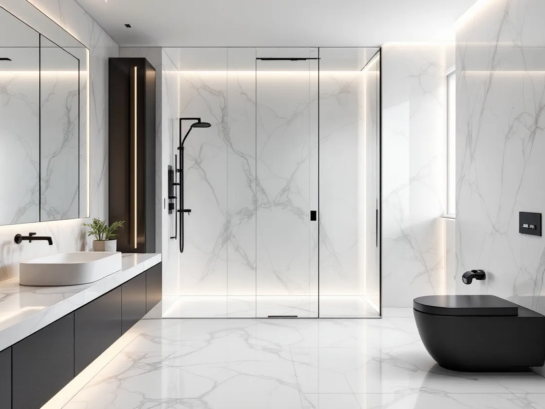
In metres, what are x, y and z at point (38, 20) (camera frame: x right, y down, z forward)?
(-1.40, -1.10, 2.95)

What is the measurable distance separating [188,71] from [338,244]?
2386 mm

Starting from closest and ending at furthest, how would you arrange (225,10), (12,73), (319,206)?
(12,73) → (225,10) → (319,206)

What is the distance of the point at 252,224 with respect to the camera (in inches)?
183

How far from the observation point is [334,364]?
11.0 ft

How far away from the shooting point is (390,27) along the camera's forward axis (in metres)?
4.22

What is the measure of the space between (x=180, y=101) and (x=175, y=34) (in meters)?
0.99

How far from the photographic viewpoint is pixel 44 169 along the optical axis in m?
3.01

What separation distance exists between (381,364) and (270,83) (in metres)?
2.78

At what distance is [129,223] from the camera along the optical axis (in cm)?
429

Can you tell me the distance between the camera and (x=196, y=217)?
521 centimetres

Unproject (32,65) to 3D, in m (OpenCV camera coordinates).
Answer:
(-1.39, -0.80, 2.84)

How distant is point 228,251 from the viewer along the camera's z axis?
190 inches

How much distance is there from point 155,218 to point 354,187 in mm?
1944

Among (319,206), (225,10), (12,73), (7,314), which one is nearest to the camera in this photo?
(7,314)

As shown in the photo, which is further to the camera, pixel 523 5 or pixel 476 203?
pixel 476 203

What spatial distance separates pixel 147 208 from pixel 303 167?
148 centimetres

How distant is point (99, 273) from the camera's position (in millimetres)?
2663

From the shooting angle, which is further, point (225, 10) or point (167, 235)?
point (167, 235)

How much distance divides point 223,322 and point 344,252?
147cm

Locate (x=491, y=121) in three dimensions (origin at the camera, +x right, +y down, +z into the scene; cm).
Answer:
(157, -60, 358)

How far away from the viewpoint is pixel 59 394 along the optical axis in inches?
109

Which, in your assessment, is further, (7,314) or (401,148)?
(401,148)
